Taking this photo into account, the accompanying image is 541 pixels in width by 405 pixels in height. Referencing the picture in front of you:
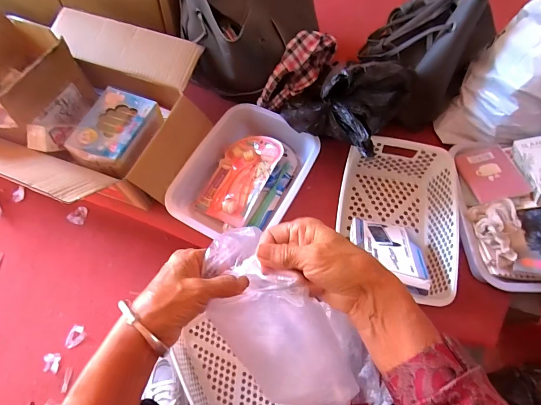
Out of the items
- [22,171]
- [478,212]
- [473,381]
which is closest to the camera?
[473,381]

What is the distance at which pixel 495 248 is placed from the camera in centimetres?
53.4

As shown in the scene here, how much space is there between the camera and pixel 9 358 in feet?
2.44

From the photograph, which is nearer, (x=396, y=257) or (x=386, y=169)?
(x=396, y=257)

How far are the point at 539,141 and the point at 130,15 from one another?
984 millimetres

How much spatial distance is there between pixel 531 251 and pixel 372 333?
0.43m

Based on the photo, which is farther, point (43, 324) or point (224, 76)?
point (43, 324)

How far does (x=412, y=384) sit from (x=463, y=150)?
539 mm

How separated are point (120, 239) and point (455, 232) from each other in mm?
774

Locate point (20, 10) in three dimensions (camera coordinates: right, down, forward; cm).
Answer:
(-62.5, -48.2, 84.2)

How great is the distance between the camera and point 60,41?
595 millimetres

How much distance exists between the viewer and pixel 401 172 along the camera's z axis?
0.70 m

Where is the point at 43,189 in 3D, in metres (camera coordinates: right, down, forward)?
(-0.324, -0.018, 0.481)

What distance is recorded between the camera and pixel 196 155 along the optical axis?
2.156 feet

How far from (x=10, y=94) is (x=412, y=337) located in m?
0.66

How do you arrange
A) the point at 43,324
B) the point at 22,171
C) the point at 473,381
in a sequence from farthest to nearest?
the point at 43,324
the point at 22,171
the point at 473,381

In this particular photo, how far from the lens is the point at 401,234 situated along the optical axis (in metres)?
0.59

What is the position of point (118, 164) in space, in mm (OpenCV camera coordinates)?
(-267, -67, 589)

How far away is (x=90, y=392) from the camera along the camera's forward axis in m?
0.25

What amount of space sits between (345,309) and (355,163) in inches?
18.44

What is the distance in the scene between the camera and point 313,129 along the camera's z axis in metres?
0.60

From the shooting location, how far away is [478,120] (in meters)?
0.66

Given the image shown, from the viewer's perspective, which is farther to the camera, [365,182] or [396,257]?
[365,182]
